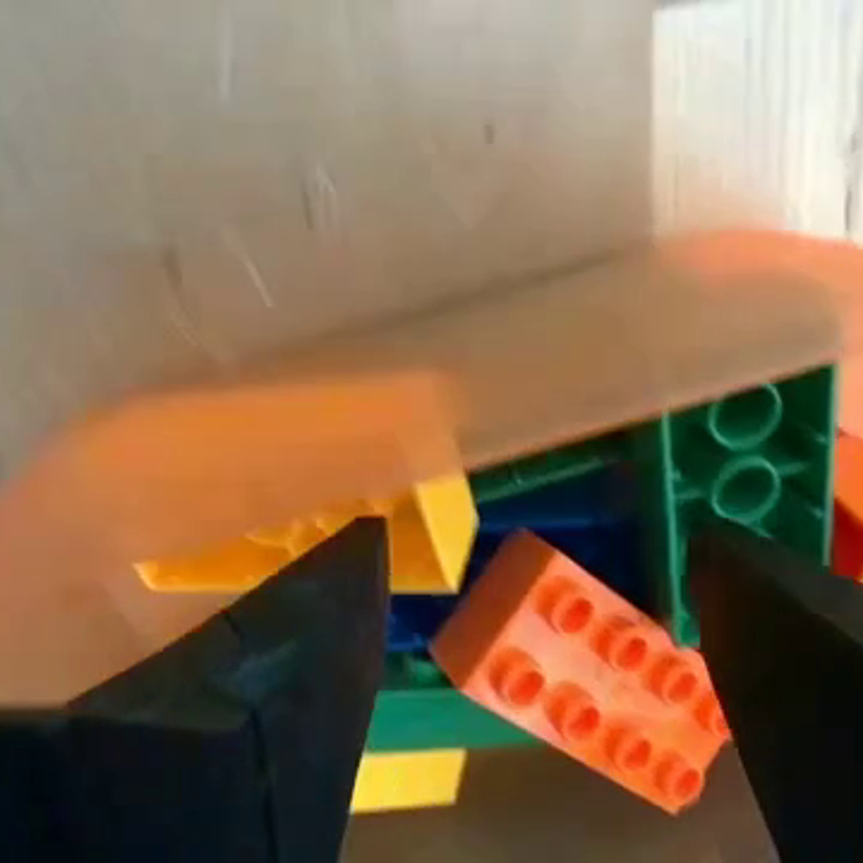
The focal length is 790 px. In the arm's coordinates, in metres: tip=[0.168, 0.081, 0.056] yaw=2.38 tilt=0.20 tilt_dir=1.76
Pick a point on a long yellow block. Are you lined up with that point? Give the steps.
Long yellow block: at (430, 518)
Spot straight below the gripper: (466, 377)
Gap right in the picture ≈ -0.014 m
Gap up in the picture ≈ -0.005 m
Picture right, in the arm's axes = (cos(yaw), sin(yaw)) = (cos(2.38), sin(2.38)) = (-0.724, 0.690)
Picture up, in the arm's axes = (-sin(yaw), cos(yaw)) = (-0.690, -0.724)
Move = gap right × picture right + gap up × picture up = -0.014 × (-0.724, 0.690) + (-0.005) × (-0.690, -0.724) = (0.014, -0.006) m
New position = tip + move = (0.168, 0.081) + (0.014, -0.006) = (0.182, 0.075) m
Length of the move = √(0.014² + (-0.006)²) = 0.015 m
Lined up (within 0.02 m)? 0.015 < 0.02, so yes
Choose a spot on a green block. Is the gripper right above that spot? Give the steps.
Green block: at (734, 456)
Spot straight below the gripper: (466, 377)
Gap right in the picture ≈ 0.041 m
Gap up in the picture ≈ 0.000 m
Picture right, in the arm's axes = (cos(yaw), sin(yaw)) = (cos(2.38), sin(2.38)) = (-0.724, 0.690)
Picture up, in the arm's axes = (-sin(yaw), cos(yaw)) = (-0.690, -0.724)
Move = gap right × picture right + gap up × picture up = 0.041 × (-0.724, 0.690) + 0.000 × (-0.690, -0.724) = (-0.030, 0.028) m
New position = tip + move = (0.168, 0.081) + (-0.030, 0.028) = (0.138, 0.109) m
Length of the move = √((-0.030)² + 0.028²) = 0.041 m
Lined up (within 0.02 m)? 0.041 ≥ 0.02, so no
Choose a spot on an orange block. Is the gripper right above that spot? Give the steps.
Orange block: at (552, 650)
Spot straight below the gripper: (466, 377)
Gap right in the picture ≈ 0.010 m
Gap up in the picture ≈ -0.038 m
Picture right, in the arm's axes = (cos(yaw), sin(yaw)) = (cos(2.38), sin(2.38)) = (-0.724, 0.690)
Picture up, in the arm's axes = (-sin(yaw), cos(yaw)) = (-0.690, -0.724)
Move = gap right × picture right + gap up × picture up = 0.010 × (-0.724, 0.690) + (-0.038) × (-0.690, -0.724) = (0.019, 0.034) m
New position = tip + move = (0.168, 0.081) + (0.019, 0.034) = (0.187, 0.115) m
Length of the move = √(0.019² + 0.034²) = 0.039 m
Lined up (within 0.02 m)? 0.039 ≥ 0.02, so no
